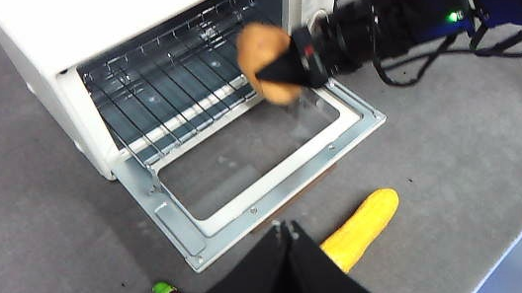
Q: relative position of the cream Toshiba oven at column 117, row 9 wrt fingertips in gripper coords
Report lengths in centimetres. Round it.
A: Head 15 centimetres left, 4 centimetres up and 32 centimetres forward.
